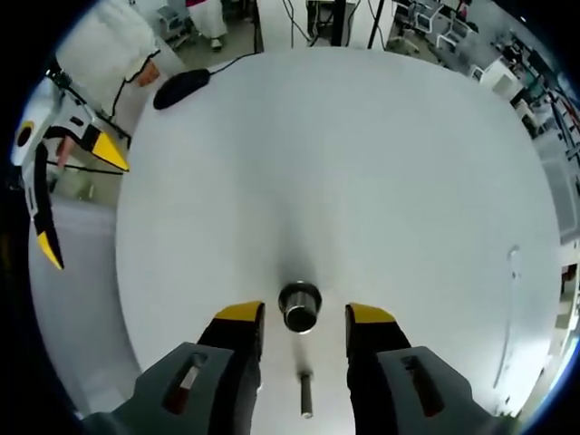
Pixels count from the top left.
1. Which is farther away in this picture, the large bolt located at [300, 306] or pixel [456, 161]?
pixel [456, 161]
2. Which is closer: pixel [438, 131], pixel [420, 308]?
pixel [420, 308]
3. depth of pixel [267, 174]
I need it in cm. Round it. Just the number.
19
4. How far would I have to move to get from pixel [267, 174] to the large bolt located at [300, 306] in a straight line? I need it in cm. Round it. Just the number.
13
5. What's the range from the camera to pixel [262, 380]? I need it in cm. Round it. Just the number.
14
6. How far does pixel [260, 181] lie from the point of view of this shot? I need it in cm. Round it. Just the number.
18
